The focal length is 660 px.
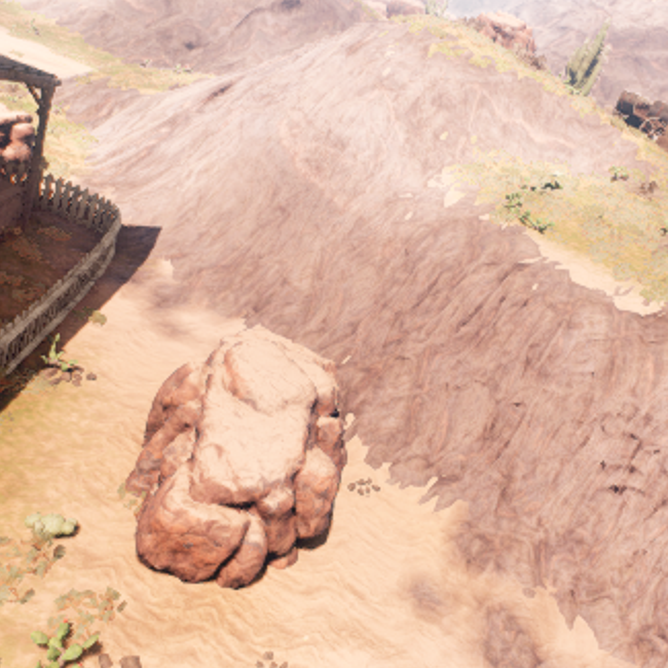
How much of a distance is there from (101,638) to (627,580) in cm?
811

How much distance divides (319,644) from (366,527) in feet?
8.61

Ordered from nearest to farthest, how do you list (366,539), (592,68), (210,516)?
(210,516) < (366,539) < (592,68)

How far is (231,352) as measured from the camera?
36.2 feet

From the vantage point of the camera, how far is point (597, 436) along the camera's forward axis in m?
11.6

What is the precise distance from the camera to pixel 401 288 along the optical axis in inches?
584

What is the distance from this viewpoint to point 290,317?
15869 mm

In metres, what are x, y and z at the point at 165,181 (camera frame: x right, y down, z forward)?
(-4.89, -4.58, 20.33)

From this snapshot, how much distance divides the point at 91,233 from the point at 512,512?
12922mm

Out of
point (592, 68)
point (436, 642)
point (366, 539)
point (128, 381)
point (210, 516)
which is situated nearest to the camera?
point (210, 516)

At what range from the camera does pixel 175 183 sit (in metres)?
20.0

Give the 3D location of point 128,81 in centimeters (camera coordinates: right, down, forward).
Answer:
(-820, -1038, 2790)

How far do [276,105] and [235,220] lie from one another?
14.4ft

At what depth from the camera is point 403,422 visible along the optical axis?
13.1 meters

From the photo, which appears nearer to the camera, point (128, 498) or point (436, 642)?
point (436, 642)

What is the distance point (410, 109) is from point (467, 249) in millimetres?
5599

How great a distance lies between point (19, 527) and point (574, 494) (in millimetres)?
8768

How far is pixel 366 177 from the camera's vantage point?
55.9 ft

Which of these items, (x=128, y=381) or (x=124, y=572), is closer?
(x=124, y=572)

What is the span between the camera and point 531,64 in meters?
21.0

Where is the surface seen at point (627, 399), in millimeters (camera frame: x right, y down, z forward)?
(5402, 1195, 11476)

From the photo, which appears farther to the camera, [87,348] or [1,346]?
[87,348]

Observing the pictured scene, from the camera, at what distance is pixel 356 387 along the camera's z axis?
45.3 ft
